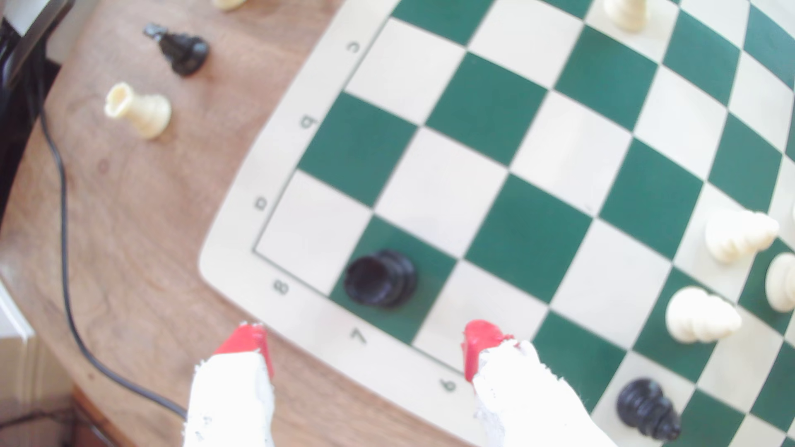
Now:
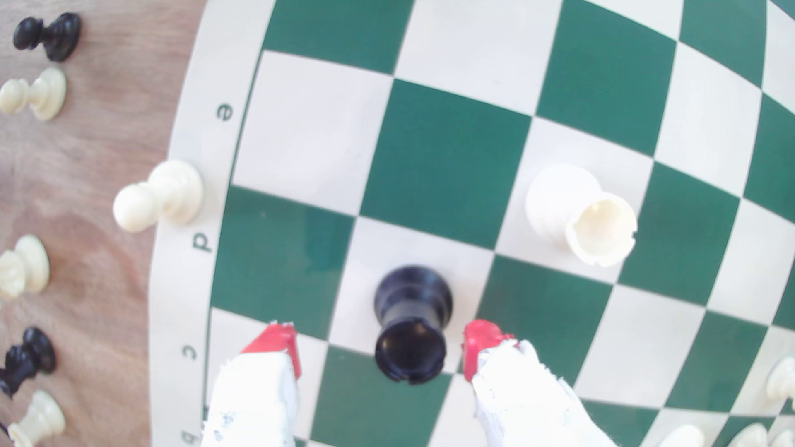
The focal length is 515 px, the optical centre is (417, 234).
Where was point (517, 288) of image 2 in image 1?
[597, 40]
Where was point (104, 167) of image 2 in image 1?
out of view
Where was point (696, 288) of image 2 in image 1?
[718, 87]
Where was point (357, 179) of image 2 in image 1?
out of view
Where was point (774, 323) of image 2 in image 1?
[786, 152]
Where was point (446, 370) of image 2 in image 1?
[545, 81]
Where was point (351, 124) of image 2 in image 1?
out of view
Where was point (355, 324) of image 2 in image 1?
[487, 35]
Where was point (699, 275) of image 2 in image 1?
[718, 79]
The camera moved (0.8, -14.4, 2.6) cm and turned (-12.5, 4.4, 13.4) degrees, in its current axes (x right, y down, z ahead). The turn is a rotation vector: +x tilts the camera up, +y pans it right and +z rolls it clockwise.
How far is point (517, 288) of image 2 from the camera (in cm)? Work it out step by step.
In image 1: (597, 40)
Lens distortion: too large to triangulate
Estimated depth ≈ 13.6 cm
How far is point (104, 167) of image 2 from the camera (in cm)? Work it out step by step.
In image 1: out of view, so can't triangulate
Estimated depth ≈ 12.9 cm
